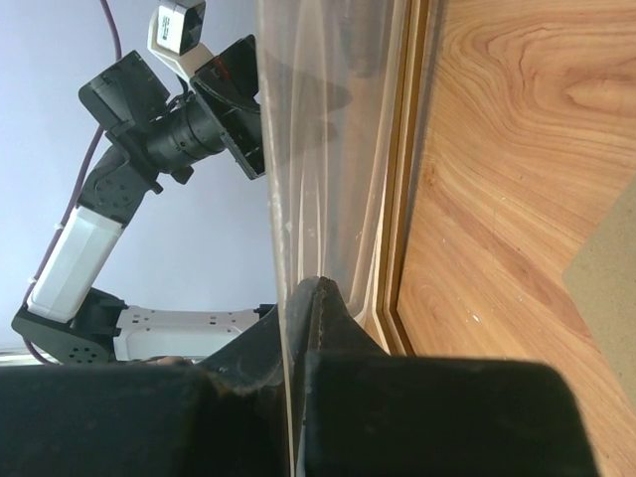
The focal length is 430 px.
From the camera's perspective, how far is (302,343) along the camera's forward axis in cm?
9.1

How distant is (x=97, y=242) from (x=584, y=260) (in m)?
0.477

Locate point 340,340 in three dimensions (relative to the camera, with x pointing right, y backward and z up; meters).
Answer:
(0.005, -0.088, -0.021)

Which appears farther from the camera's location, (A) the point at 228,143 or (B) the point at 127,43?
(B) the point at 127,43

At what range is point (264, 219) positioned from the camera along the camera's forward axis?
906 mm

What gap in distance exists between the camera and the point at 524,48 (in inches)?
8.59

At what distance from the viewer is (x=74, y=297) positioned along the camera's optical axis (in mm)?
525

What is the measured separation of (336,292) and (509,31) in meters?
0.194

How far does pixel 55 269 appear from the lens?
0.501 meters

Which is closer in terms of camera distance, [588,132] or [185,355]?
[588,132]

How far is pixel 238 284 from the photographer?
97.4cm

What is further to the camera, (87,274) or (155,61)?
(155,61)

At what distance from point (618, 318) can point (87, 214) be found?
47.8cm

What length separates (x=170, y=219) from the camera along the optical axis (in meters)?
0.883

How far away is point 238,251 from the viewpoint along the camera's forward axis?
937 mm

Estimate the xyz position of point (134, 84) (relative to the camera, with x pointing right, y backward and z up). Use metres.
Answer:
(-0.173, -0.403, 0.145)

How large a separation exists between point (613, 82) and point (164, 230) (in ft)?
2.799
